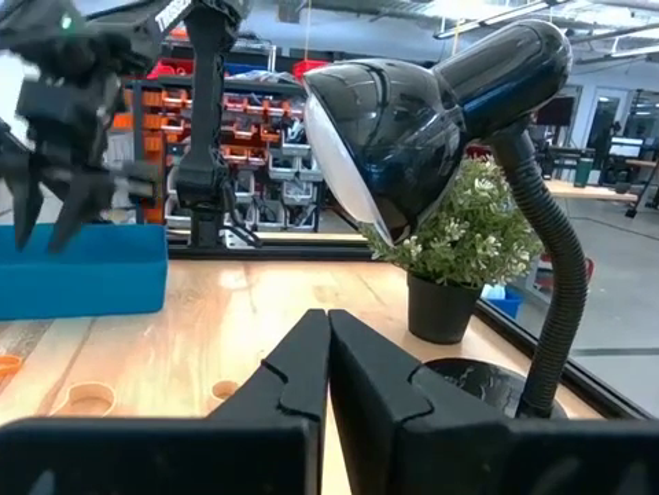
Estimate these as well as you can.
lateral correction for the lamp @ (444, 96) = right
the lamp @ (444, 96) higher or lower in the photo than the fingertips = higher
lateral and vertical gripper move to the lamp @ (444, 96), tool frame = right by 8.8 centimeters and up by 4.8 centimeters
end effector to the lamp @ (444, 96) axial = 18.9 centimeters
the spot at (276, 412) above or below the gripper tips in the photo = below
